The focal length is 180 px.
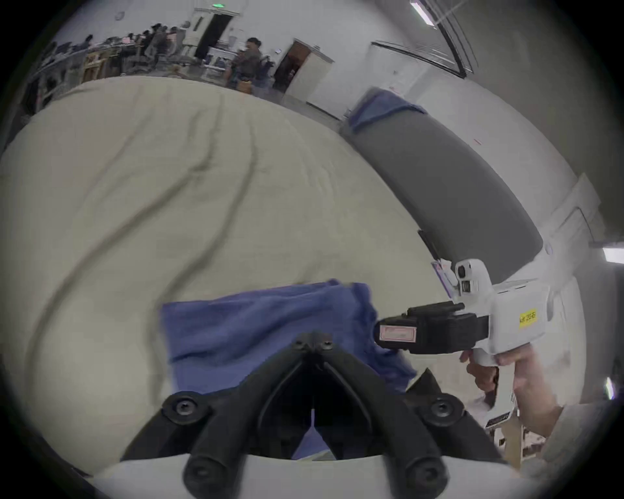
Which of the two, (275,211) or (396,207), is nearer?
(275,211)

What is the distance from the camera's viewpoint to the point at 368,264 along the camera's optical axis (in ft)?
1.299

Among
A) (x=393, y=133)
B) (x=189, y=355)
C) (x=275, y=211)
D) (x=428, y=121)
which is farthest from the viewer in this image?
(x=393, y=133)

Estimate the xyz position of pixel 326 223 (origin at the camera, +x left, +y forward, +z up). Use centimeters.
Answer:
(-3.1, 39.9, 5.8)

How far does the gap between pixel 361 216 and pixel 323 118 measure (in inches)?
260.01

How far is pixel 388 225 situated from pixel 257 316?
55.2cm

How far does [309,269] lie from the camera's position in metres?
0.295

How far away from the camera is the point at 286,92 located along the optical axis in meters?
5.029

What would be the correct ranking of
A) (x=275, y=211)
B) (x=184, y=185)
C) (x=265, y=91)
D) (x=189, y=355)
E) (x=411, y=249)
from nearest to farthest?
(x=189, y=355)
(x=184, y=185)
(x=275, y=211)
(x=411, y=249)
(x=265, y=91)

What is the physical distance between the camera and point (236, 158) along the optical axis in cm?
35.8

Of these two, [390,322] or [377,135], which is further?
[377,135]

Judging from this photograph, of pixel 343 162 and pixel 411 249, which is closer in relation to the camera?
pixel 411 249

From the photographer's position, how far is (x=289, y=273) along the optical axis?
0.885 ft

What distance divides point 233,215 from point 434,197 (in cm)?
90.2

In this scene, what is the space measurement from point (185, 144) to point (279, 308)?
39.0 centimetres

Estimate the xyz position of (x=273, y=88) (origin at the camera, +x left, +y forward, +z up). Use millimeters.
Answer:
(1335, 4658, 5524)

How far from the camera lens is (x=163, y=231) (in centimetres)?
19.0

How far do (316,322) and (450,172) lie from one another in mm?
939

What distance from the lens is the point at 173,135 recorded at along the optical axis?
0.289 m

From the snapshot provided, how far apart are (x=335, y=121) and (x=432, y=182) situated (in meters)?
7.372

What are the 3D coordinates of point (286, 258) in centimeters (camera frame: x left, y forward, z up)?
(3.9, 28.3, -1.3)

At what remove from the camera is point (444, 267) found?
67.5cm

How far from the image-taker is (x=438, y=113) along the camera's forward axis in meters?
4.377
